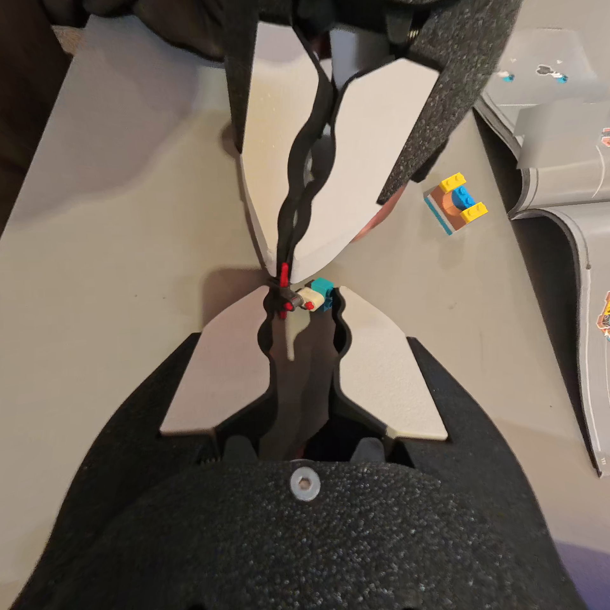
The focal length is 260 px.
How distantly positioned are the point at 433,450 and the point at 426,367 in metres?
0.03

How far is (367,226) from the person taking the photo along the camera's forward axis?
124 millimetres

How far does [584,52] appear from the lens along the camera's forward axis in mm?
237

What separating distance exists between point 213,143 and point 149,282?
0.10 metres

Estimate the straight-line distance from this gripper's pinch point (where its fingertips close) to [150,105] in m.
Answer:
0.17

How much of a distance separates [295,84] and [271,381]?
10.3 cm

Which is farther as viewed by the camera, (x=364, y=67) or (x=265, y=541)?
(x=364, y=67)

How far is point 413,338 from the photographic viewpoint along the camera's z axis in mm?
94

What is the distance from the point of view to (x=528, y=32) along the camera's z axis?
9.15 inches

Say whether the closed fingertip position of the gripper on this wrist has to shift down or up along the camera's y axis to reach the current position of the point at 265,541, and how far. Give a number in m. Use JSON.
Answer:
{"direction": "down", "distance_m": 0.048}

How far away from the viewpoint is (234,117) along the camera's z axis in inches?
4.00

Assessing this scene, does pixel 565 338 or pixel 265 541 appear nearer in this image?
pixel 265 541

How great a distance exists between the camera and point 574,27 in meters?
0.24

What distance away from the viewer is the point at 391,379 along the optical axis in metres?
0.08

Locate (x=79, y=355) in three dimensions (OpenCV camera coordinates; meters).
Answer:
(-0.120, 0.027, 0.137)

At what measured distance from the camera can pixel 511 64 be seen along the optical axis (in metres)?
0.22

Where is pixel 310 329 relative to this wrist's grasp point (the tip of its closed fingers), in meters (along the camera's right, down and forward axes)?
(0.004, 0.023, 0.011)

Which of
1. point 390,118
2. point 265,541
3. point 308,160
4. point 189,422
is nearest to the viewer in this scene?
point 265,541

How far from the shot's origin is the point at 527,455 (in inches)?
6.11

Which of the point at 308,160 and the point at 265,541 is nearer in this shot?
the point at 265,541

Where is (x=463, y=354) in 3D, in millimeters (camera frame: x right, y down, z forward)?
(102, 31, 164)

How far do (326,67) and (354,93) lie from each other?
0.16m

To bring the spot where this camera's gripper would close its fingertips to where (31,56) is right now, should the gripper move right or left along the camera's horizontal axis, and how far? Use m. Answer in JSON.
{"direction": "left", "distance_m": 0.173}

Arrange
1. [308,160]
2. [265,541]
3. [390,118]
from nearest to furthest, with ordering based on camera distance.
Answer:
[265,541]
[390,118]
[308,160]

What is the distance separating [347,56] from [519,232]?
174 mm

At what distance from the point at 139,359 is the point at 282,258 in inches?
3.79

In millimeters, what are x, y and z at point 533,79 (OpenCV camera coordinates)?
(192, -190, 216)
